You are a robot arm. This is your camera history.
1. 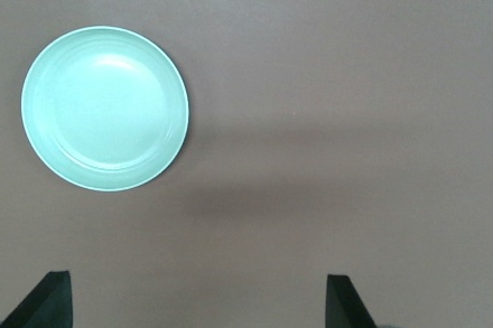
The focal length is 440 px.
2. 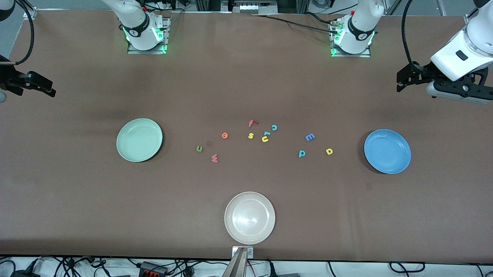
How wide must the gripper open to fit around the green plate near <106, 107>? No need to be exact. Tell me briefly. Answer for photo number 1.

About 20 centimeters.

